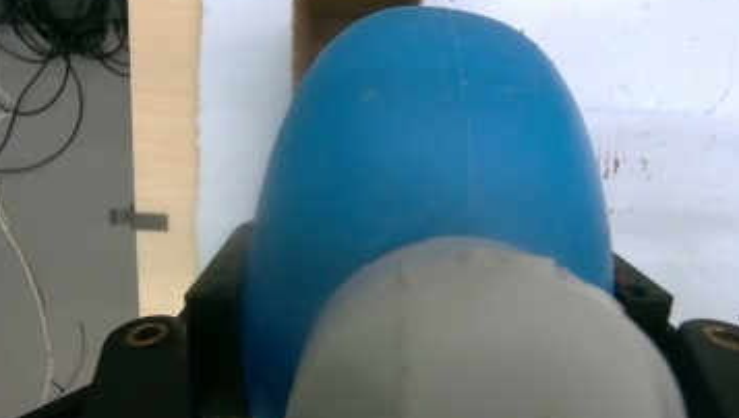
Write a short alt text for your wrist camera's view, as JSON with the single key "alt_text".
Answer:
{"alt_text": "A rounded blue object with a whitish end held between black gripper fingers above a work table"}
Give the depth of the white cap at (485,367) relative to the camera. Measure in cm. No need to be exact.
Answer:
Approx. 6 cm
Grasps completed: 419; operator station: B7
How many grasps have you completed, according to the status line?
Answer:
419 grasps
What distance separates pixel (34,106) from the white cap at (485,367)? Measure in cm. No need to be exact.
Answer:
Approx. 142 cm
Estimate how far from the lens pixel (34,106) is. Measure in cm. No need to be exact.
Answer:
Approx. 114 cm
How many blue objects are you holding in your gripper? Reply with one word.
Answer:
One
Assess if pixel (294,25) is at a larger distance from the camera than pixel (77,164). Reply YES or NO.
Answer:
NO
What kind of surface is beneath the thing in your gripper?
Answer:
A wooden tabletop with white sheeting
